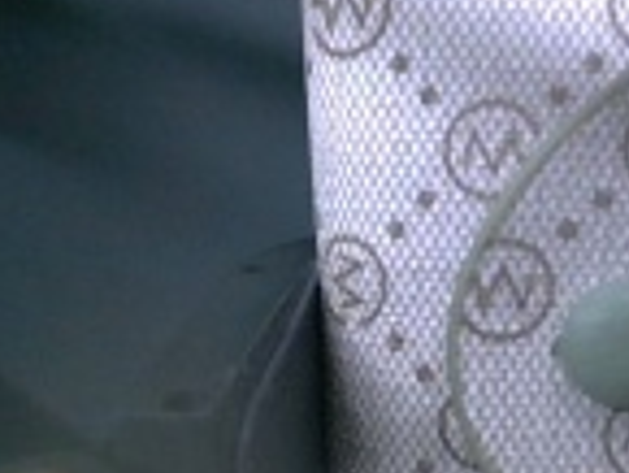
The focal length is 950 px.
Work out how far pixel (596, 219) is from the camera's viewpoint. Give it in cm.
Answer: 7.1 cm.
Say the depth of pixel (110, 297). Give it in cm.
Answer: 17.6 cm.
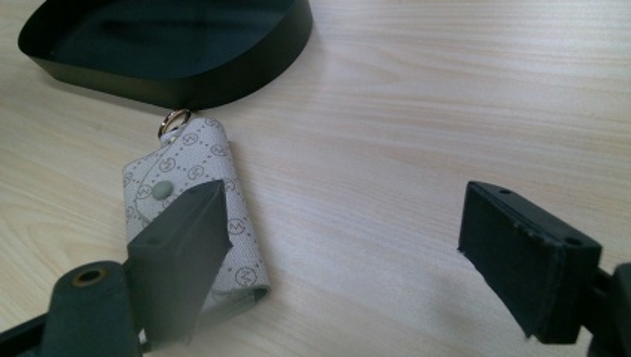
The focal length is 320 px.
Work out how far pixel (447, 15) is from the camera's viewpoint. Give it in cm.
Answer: 21.6 cm.
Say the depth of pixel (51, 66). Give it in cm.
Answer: 27.1 cm.
